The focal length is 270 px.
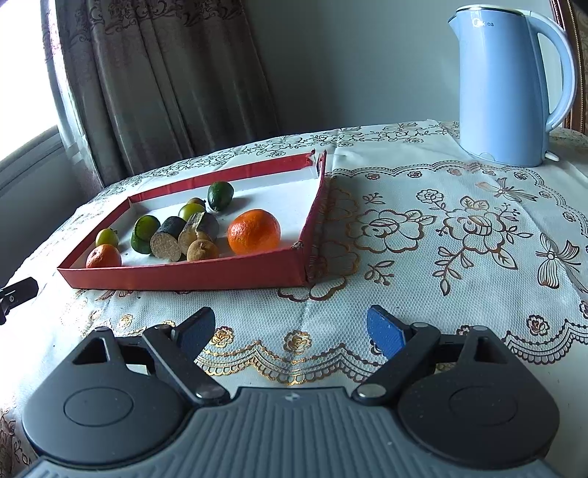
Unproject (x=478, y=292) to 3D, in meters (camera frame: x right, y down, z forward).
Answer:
(0.124, 0.032, 0.150)

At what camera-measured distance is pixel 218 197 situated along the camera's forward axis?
0.311 meters

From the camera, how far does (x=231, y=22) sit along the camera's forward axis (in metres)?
0.922

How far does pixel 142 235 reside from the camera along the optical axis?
0.853 feet

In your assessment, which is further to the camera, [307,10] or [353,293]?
[307,10]

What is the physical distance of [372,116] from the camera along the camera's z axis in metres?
0.952

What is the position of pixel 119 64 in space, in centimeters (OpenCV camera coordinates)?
(-55.2, -57.9, 61.4)

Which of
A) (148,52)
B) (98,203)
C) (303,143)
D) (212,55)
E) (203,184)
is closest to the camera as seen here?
(203,184)

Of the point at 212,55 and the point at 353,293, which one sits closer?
the point at 353,293

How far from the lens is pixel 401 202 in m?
0.257

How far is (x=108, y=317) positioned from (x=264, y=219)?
0.574 ft

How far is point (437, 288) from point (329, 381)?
9.4cm

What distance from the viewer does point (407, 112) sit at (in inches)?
33.58

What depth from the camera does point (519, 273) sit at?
148mm

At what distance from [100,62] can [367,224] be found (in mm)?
896

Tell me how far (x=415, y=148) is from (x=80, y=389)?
0.434 metres

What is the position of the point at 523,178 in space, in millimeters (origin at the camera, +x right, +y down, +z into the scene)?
(288, -82, 243)

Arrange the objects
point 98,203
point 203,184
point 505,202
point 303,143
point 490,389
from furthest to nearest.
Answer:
point 98,203 > point 303,143 > point 203,184 > point 505,202 > point 490,389

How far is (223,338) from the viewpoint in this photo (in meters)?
0.171

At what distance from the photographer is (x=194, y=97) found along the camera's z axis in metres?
0.858

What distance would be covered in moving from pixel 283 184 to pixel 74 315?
0.298 m

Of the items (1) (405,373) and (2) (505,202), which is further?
(2) (505,202)

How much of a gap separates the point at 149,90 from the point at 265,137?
0.634 meters
